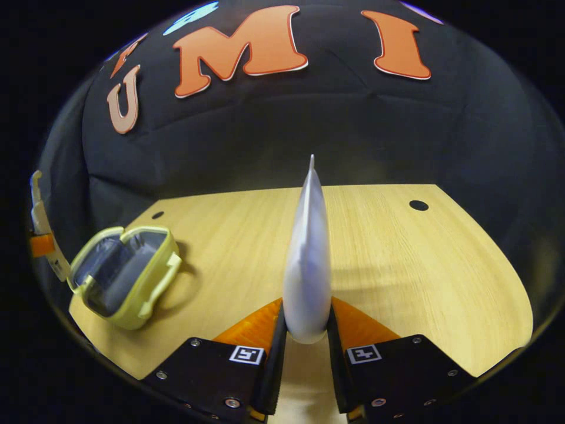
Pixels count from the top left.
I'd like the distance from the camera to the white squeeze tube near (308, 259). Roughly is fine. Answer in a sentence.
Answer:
Measured from the camera, the white squeeze tube near (308, 259) is 10 centimetres away.
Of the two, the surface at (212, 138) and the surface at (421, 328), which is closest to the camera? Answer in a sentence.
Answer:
Depth-wise, of the surface at (212, 138) and the surface at (421, 328), the nearer is the surface at (421, 328).
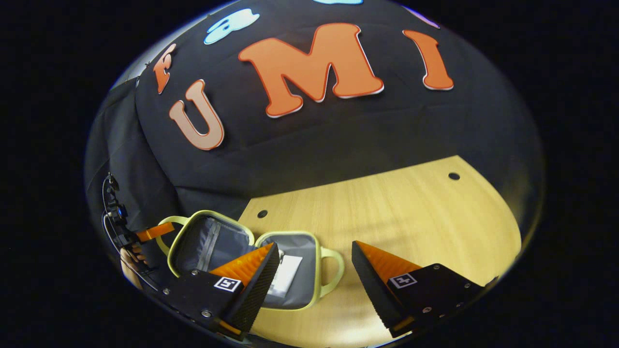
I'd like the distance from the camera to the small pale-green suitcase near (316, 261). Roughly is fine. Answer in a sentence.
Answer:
Measured from the camera, the small pale-green suitcase near (316, 261) is 34 centimetres away.
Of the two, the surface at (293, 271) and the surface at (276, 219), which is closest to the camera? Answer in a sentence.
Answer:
Depth-wise, of the surface at (293, 271) and the surface at (276, 219), the nearer is the surface at (293, 271).
